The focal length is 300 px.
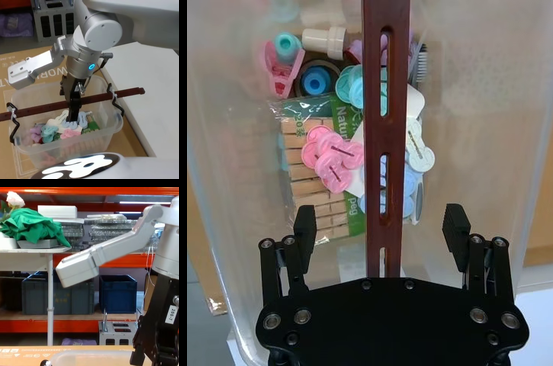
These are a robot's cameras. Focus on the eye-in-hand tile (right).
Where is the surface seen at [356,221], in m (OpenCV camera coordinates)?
(-0.014, 0.040, 0.313)

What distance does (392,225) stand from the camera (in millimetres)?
163

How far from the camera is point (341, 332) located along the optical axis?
0.103m

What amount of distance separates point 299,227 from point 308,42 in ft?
0.576

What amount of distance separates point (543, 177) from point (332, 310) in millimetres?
345

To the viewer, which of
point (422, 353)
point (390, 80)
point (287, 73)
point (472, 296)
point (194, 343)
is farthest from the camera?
point (194, 343)

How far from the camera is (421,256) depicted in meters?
0.319

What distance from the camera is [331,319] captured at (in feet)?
0.353

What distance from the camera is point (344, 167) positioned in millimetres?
271

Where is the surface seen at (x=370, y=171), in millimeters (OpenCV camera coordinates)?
(0, -6, 153)

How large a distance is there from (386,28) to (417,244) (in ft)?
0.815

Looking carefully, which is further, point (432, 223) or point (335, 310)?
point (432, 223)

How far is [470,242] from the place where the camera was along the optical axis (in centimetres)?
15.4

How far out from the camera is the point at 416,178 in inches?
11.42

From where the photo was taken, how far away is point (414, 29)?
0.272 m

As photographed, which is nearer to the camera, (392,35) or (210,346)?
(392,35)

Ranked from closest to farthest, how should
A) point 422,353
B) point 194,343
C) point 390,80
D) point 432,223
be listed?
point 422,353 → point 390,80 → point 432,223 → point 194,343

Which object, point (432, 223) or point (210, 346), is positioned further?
point (210, 346)

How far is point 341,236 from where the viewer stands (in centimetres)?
31.8

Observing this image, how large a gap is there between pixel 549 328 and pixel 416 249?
0.833ft

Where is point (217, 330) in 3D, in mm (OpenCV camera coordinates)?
(-528, 512, 1010)

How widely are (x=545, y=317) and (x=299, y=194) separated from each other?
14.64 inches

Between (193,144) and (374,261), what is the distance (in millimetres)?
111
